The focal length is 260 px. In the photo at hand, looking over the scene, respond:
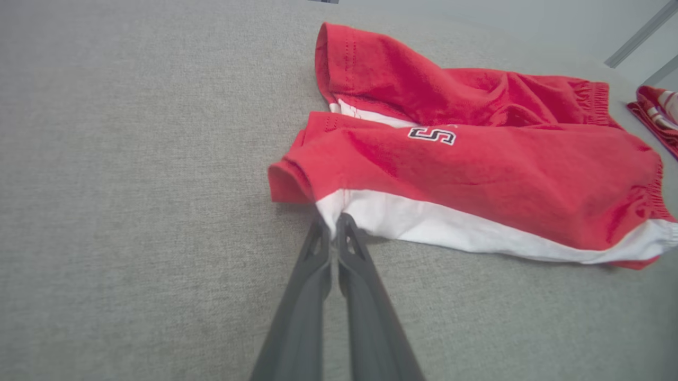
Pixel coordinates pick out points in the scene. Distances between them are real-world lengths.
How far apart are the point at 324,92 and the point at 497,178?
5.13 inches

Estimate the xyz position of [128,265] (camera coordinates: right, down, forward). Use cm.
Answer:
(-9.8, 3.8, 12.0)

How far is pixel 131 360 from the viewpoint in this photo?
10.4 centimetres

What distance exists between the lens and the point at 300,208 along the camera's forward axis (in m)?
0.15

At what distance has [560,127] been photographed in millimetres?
172

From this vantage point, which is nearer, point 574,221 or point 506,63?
point 574,221

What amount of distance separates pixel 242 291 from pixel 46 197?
11.2 cm

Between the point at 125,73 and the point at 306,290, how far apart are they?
209 millimetres

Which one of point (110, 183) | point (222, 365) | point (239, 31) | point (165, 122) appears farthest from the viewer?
point (239, 31)

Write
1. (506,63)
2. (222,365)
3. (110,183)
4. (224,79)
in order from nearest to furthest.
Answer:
(222,365) < (110,183) < (224,79) < (506,63)

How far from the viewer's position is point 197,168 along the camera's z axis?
150mm

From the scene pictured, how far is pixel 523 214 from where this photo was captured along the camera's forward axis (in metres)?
0.14

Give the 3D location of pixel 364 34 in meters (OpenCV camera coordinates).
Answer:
(0.018, -0.101, 0.174)

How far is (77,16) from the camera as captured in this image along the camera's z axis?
213 millimetres

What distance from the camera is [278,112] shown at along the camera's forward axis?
185 mm

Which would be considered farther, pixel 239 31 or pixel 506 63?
pixel 506 63

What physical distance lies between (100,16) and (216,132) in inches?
7.15

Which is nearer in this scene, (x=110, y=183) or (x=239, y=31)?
(x=110, y=183)

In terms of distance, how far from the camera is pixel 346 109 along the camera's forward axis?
0.606 feet

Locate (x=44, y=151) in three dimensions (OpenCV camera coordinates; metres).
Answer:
(-0.163, -0.019, 0.137)

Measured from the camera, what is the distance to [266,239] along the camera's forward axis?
5.45 inches

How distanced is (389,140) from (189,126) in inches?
4.93

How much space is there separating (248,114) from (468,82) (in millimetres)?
184
